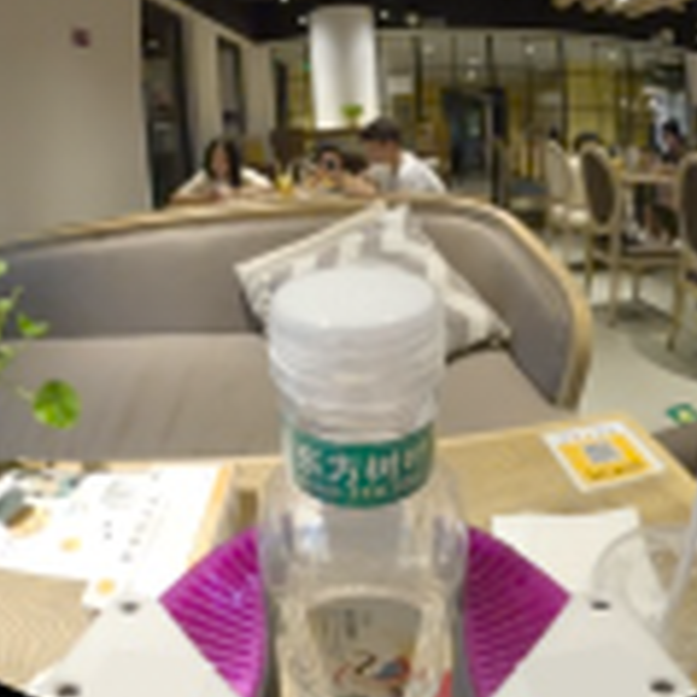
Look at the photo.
The distance between the camera and point column 237, row 295 comes out to 1.33 m.
The depth of point column 471, row 301 is 1.14 m.
Behind point column 225, row 38, at a greater camera distance, sits point column 289, row 102, by 1.11 m.
Taking depth into account, point column 96, row 412 and point column 471, row 301 are 0.86 m apart.
Comparing point column 477, row 500 with point column 401, row 90, the nearer to the camera is point column 477, row 500.
